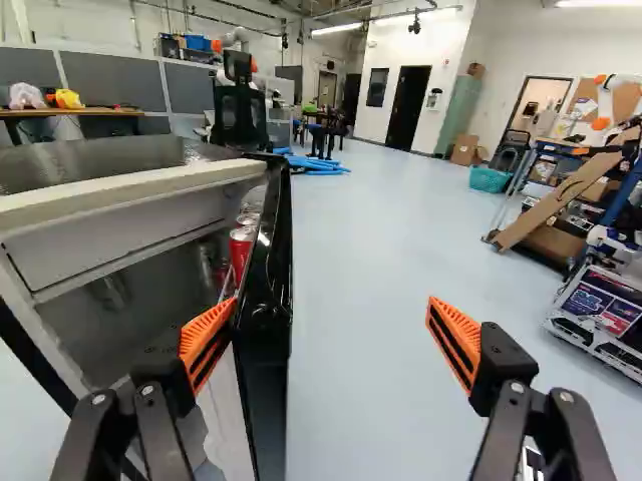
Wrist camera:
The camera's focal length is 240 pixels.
Q1. Which is closer to the camera if you compare the surface at 547,78 and the surface at 167,356?
A1. surface at 167,356

Q2. Check if the surface at 208,95 is closer to camera than the surface at 259,114. Write 1 for yes and 0 for no.
A2. 0

Q3. Is the surface at 63,128 more in the foreground than the surface at 408,149? Write 1 for yes and 0 for no.
A3. 1

Q4. what is distance of the surface at 165,85 to the camera
In metres, please. Digits only.
A4. 2.47

Q5. How far is the surface at 408,149 to the surface at 165,85 (metres)? Digits only.
A5. 5.89

